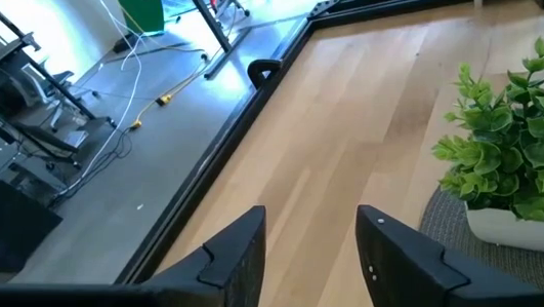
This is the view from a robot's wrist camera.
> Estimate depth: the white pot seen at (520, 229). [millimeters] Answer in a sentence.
The estimated depth of the white pot seen at (520, 229) from the camera is 240 millimeters.
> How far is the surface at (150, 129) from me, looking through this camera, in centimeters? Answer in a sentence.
The distance between the lens and the surface at (150, 129) is 289.7 centimeters.
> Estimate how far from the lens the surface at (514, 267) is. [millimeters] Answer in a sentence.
Relative to the camera, the surface at (514, 267) sits at a depth of 260 millimeters.
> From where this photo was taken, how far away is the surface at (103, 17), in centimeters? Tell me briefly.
The depth of the surface at (103, 17) is 432.7 centimeters.
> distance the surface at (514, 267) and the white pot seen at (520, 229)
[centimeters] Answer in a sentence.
The vector from the surface at (514, 267) to the white pot seen at (520, 229) has a length of 4.2 centimeters.
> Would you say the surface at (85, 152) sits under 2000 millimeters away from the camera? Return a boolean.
False
